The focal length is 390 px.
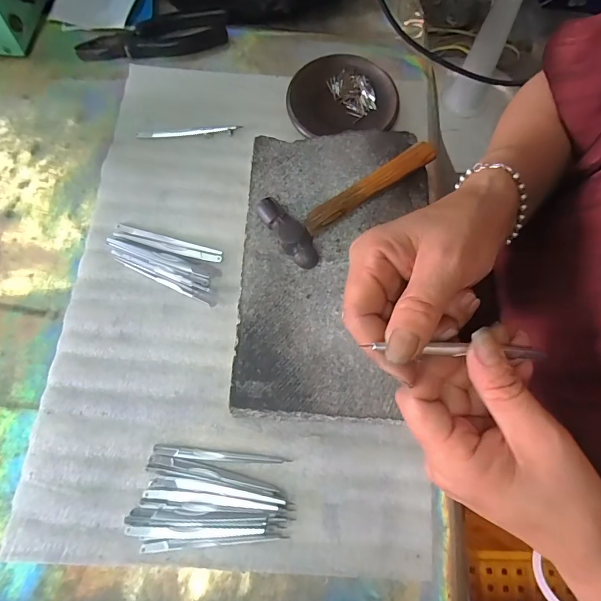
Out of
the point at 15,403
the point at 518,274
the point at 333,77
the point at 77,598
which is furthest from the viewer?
the point at 333,77

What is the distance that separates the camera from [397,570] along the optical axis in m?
0.297

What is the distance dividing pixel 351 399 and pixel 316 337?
0.168 feet

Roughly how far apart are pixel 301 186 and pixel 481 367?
0.206 meters

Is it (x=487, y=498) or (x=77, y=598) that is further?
(x=77, y=598)

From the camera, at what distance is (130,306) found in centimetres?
35.2

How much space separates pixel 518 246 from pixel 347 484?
0.222 metres

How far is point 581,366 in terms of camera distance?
0.717 feet

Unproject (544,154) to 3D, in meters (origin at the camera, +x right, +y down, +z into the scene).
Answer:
(0.162, -0.097, 0.251)

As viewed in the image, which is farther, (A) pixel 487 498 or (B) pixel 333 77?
(B) pixel 333 77

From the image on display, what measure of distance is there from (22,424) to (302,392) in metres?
0.235

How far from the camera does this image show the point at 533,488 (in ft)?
0.579

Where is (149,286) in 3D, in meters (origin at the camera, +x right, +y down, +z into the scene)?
(-0.136, -0.014, 0.356)

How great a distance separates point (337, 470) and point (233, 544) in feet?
0.309

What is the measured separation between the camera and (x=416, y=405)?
0.193 meters

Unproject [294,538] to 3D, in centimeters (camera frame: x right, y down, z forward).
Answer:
(-0.4, 18.1, 30.1)

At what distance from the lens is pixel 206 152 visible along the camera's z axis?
0.398 meters

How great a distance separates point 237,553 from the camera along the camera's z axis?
29.9cm

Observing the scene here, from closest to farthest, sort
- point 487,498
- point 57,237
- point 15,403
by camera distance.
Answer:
1. point 487,498
2. point 15,403
3. point 57,237

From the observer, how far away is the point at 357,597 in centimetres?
29.6

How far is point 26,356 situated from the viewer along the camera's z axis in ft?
1.124

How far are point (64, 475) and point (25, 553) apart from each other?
2.18 inches

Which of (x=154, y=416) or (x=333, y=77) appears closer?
(x=154, y=416)
